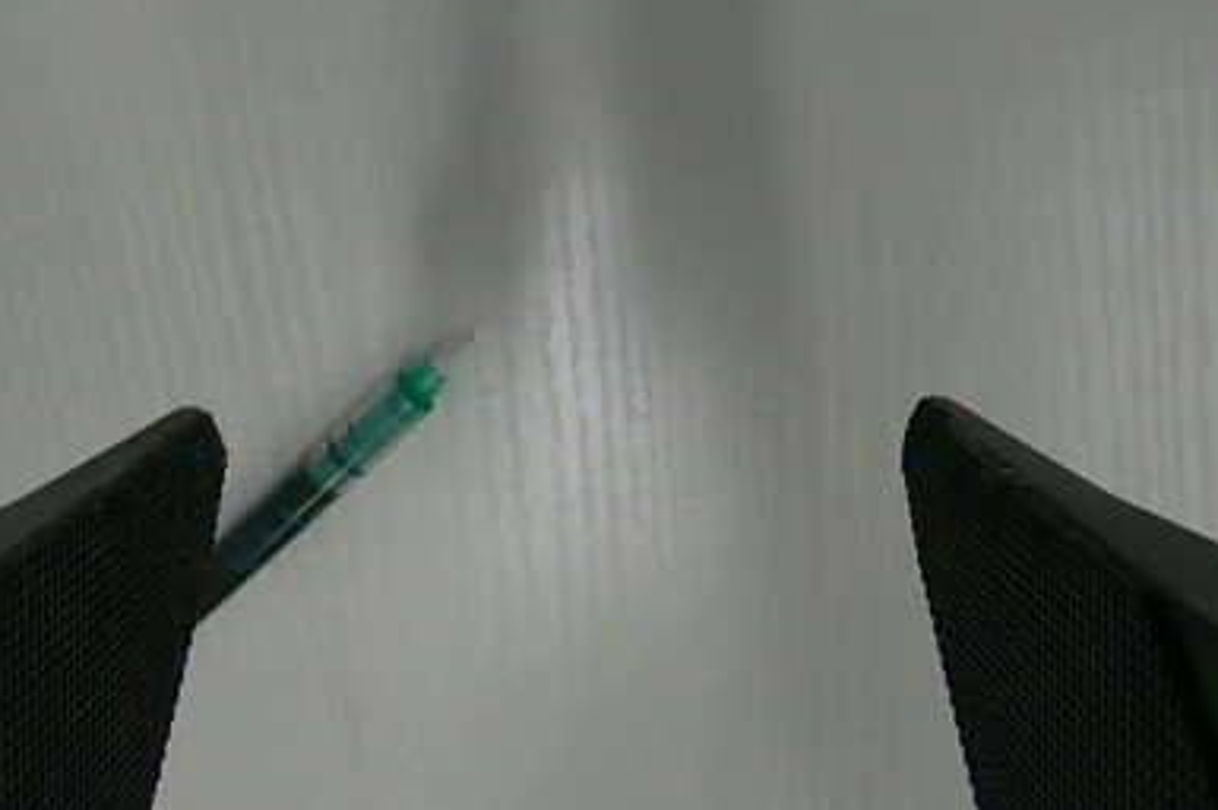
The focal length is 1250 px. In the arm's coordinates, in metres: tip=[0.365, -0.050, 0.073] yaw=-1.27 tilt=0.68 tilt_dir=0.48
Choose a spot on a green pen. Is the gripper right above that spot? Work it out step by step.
Green pen: at (400, 406)
Going straight down, the gripper lands at: (614, 299)
Error right in the image ≈ -0.038 m
Error up in the image ≈ -0.020 m
Image right, in the arm's axes = (cos(yaw), sin(yaw)) = (cos(-1.27), sin(-1.27)) = (0.296, -0.955)
Image up, in the arm's axes = (-sin(yaw), cos(yaw)) = (0.955, 0.296)
Move = error right × image right + error up × image up = -0.038 × (0.296, -0.955) + (-0.020) × (0.955, 0.296) = (-0.030, 0.030) m
New position = tip + move = (0.365, -0.050) + (-0.030, 0.030) = (0.335, -0.020) m
Length of the move = √((-0.030)² + 0.030²) = 0.042 m
Lined up (within 0.02 m)? 0.042 ≥ 0.02, so no
